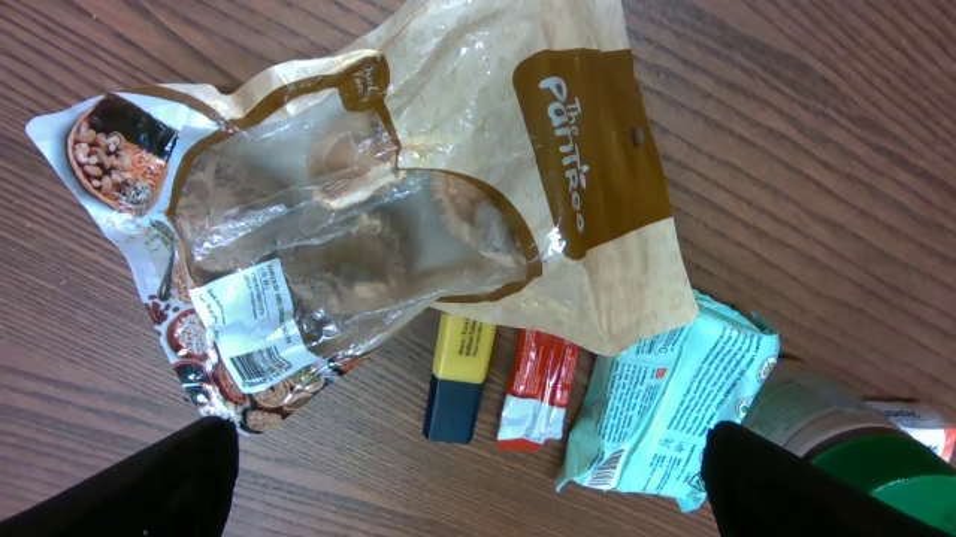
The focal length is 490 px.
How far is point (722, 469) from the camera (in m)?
0.088
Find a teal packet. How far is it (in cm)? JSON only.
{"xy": [674, 403], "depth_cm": 21.7}
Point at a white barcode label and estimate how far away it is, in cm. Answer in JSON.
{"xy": [263, 324], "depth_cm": 18.4}
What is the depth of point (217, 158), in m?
0.177
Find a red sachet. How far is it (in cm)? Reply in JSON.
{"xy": [534, 390], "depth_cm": 22.7}
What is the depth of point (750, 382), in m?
0.207
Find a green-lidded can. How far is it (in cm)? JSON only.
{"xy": [858, 439], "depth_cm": 18.2}
